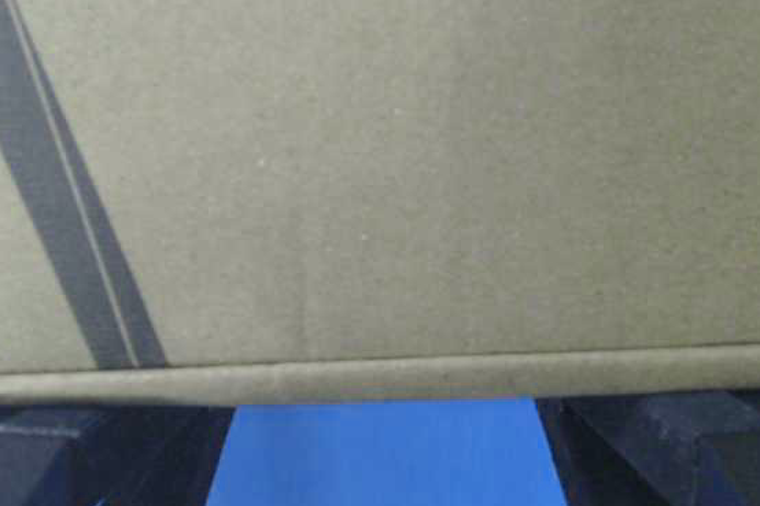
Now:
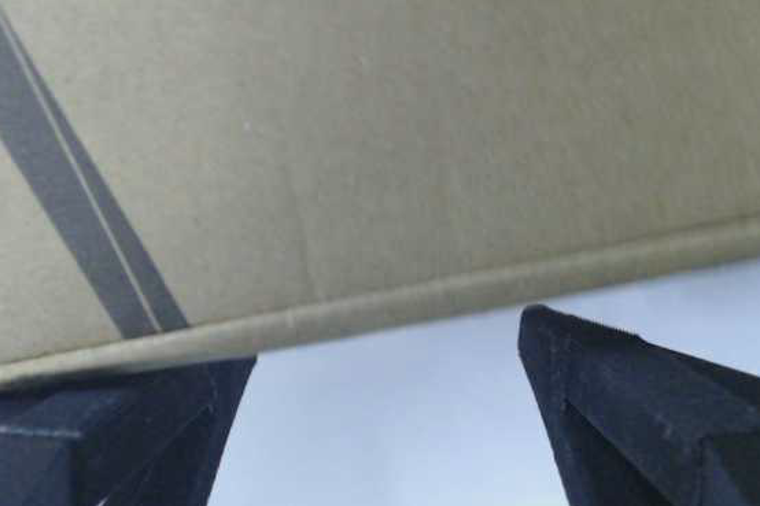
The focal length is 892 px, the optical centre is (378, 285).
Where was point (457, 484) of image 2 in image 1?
out of view
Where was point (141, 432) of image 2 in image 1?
on the gripper
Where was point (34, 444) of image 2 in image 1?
on the gripper
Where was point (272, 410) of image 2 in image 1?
out of view
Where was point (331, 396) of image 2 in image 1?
out of view
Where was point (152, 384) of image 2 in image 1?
on the gripper
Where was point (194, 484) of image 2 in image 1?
on the gripper
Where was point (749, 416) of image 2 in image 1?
on the gripper
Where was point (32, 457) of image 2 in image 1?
on the gripper
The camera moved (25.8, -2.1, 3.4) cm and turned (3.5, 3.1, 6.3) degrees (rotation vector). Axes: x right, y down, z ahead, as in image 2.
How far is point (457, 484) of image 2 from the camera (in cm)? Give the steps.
Match in image 1: out of view, so can't triangulate
Depth by eye: about 26.8 cm
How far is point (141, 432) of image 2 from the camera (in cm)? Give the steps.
Match in image 1: it moves with the camera, so can't triangulate
Depth by eye: about 11.0 cm
